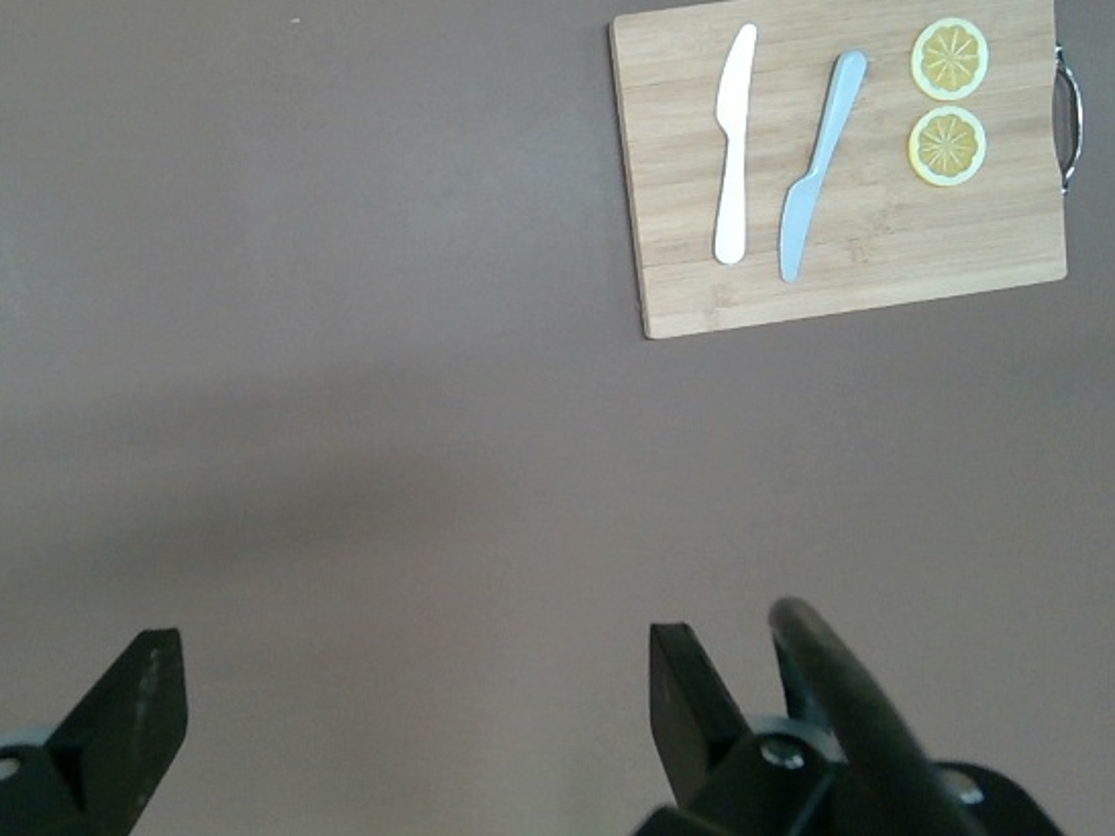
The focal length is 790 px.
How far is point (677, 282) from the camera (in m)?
0.587
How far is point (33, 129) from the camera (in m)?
0.574
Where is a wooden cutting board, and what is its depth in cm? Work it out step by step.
Position in the image: (895, 239)
Opposite edges: (629, 177), (1049, 122)
Size in the image = sqrt((1049 - 629)^2 + (177 - 122)^2) = 424 px
True size: about 32.2 cm
Depth = focal length * true size / size in the image = 790 * 32.2 / 424 = 60.0 cm
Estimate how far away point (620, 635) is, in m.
0.627
